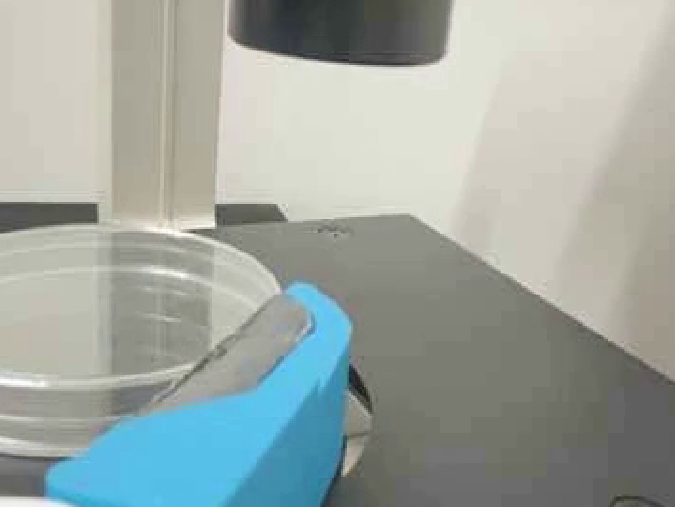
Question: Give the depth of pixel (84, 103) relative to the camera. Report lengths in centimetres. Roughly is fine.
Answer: 81 centimetres

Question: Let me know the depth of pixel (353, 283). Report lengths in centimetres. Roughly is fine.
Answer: 22 centimetres

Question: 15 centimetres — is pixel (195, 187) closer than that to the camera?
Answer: No

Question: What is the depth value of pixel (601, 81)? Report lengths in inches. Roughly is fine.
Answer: 16 inches

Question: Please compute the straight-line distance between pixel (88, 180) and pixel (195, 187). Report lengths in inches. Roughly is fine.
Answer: 23 inches

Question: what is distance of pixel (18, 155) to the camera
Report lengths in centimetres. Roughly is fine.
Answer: 82 centimetres

